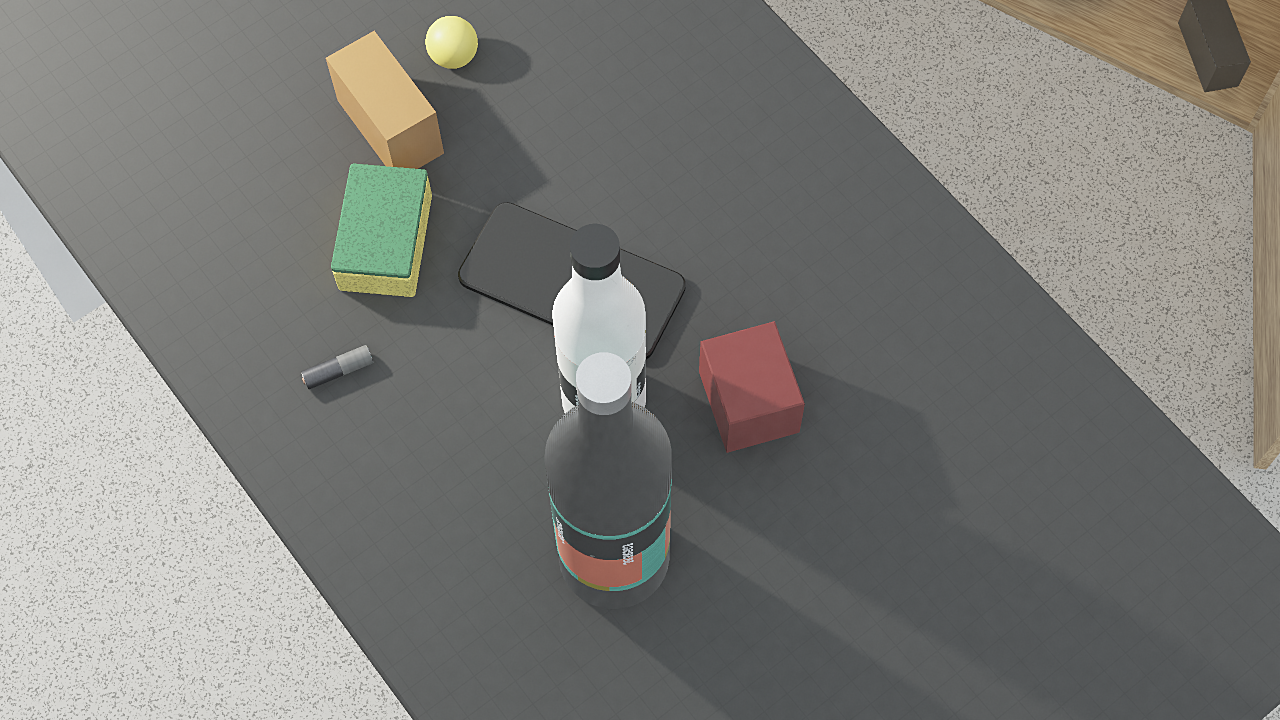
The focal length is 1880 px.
**If you measured straight from the block located at (751, 386) to the ball located at (451, 42) with a ruler, what would you get? (in feet) Answer in a sentence.**
The distance is about 1.2 feet.

**Please estimate how far the bottle located at (598, 313) lies from the surface at (554, 522). (in feet) Tell me briefly.**
Somewhere around 0.4 feet.

**From this vantage point, how far off is the surface at (661, 293)? (in feet) Answer in a sentence.**
That's 4.5 feet.

